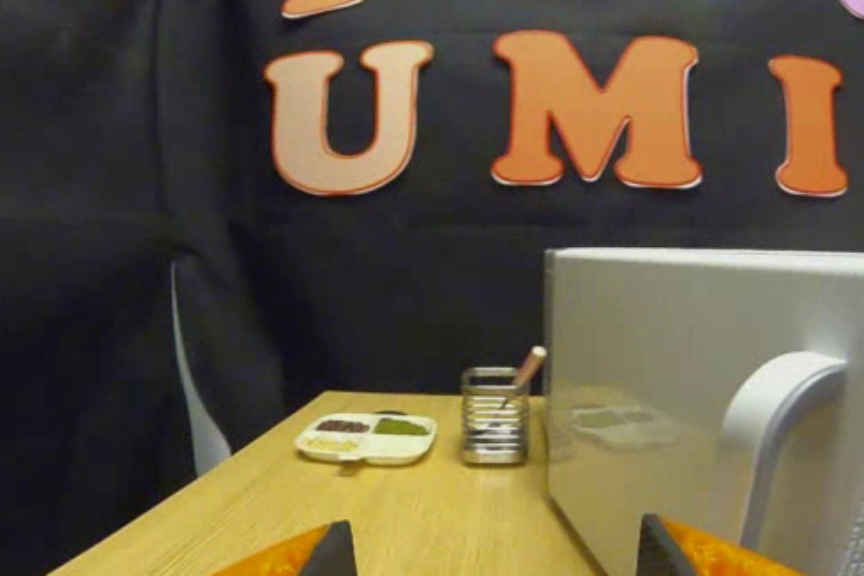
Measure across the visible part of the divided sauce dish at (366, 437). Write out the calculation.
Actual size ≈ 16.5 cm
Edges: (297, 439), (435, 439)
Size in the image = 435 − 297 = 138 px
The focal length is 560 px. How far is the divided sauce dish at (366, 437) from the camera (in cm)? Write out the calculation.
Distance = focal length × actual size ÷ size in the image = 560 × 16.5 ÷ 138 = 67.0 cm
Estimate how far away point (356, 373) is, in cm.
100.6
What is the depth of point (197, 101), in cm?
96.1
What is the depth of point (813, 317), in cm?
17.8
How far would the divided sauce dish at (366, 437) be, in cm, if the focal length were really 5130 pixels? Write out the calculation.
Distance = focal length × actual size ÷ size in the image = 5130 × 16.5 ÷ 138 = 613.4 cm
